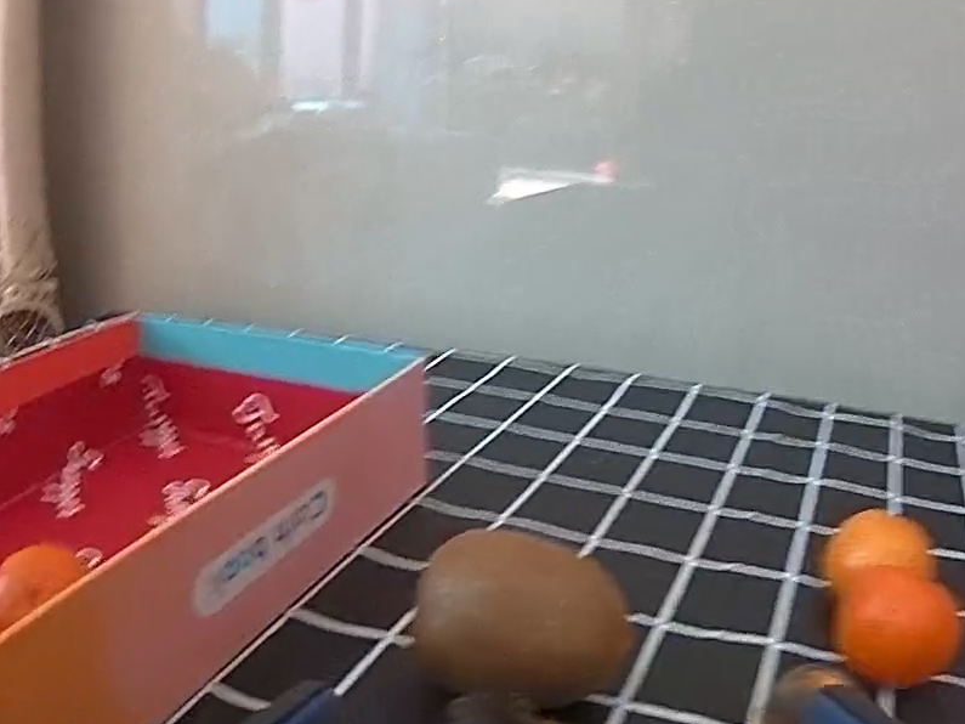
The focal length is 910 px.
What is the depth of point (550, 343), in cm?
57.9
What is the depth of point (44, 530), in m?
0.314
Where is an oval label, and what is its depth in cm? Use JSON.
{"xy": [300, 520], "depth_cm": 28.3}
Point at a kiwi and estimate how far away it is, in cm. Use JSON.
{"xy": [516, 614], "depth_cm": 23.4}
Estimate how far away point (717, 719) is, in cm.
25.2
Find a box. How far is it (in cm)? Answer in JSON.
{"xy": [78, 443], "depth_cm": 37.0}
